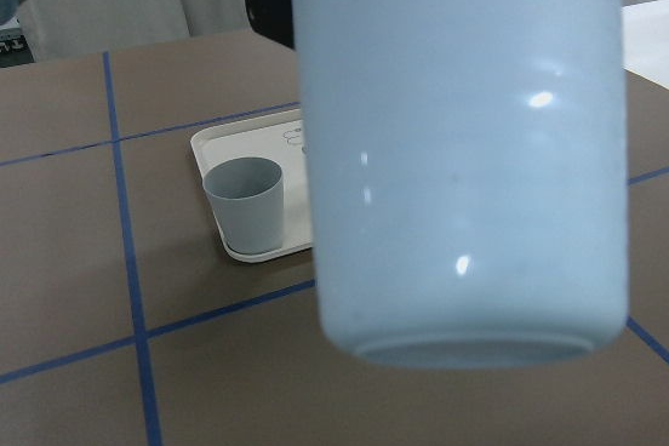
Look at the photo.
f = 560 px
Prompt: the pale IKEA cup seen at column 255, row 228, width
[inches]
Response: approx. 2.7 in

